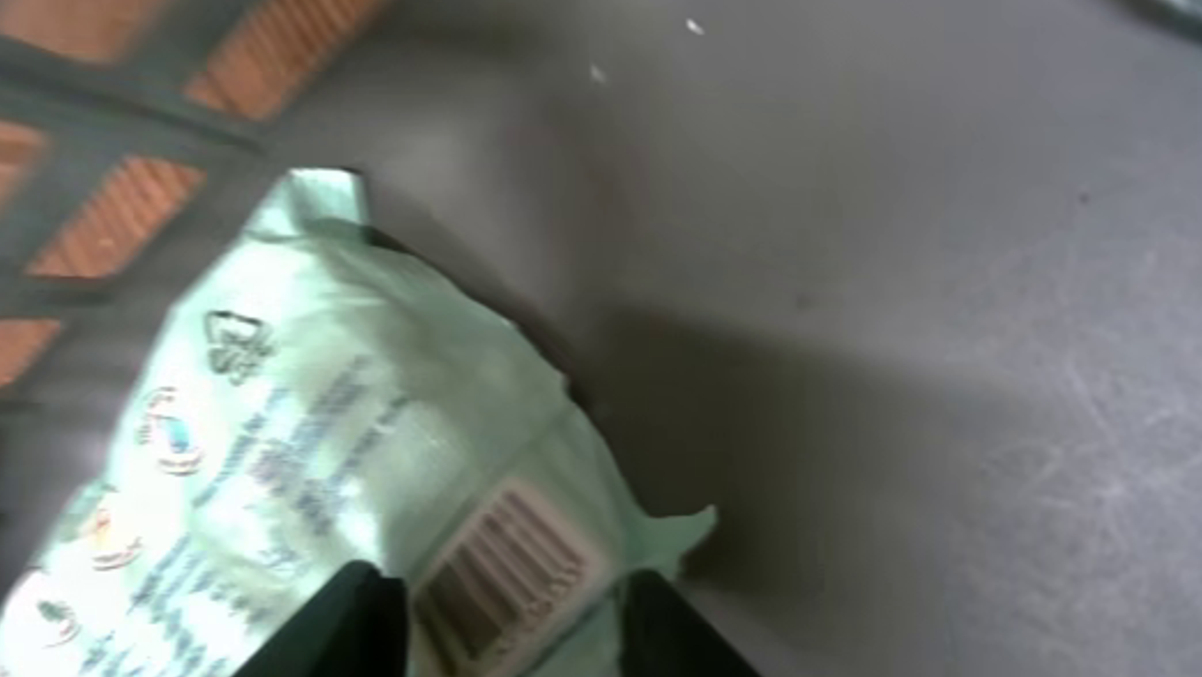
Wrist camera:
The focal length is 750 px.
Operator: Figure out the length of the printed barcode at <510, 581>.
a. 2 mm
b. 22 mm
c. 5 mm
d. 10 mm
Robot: b
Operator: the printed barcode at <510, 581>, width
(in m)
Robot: 0.015 m
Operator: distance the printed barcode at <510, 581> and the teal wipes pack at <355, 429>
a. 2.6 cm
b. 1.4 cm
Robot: a
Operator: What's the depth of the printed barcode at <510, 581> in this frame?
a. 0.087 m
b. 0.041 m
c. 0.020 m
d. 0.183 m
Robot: a
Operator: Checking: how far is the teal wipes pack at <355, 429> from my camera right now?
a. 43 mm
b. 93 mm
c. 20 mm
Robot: b
